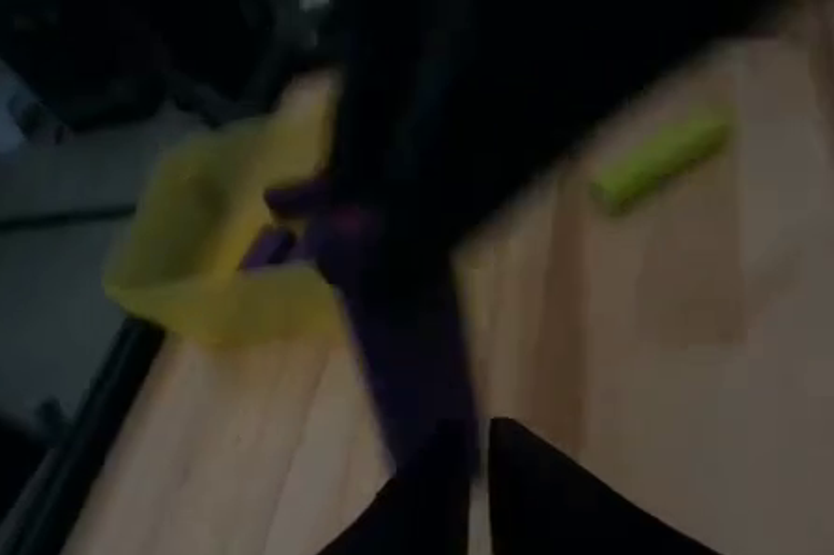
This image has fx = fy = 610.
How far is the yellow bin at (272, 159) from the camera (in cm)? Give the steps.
Actual span ≈ 13.7 cm
Edge pixels: (212, 135), (224, 346)
Span in pixels = √((224 − 212)² + (346 − 135)²) = 211 px
Distance from the camera = focal length × actual span / span in pixels = 610 × 13.7 / 211 = 39.6 cm
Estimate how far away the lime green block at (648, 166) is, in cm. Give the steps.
Actual span ≈ 7.8 cm
Edge pixels: (598, 199), (726, 117)
Span in pixels = √((726 − 598)² + (199 − 117)²) = 152 px
Distance from the camera = focal length × actual span / span in pixels = 610 × 7.8 / 152 = 31.3 cm
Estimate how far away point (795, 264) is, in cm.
27.1
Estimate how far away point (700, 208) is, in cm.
30.4
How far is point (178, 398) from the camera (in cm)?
36.3
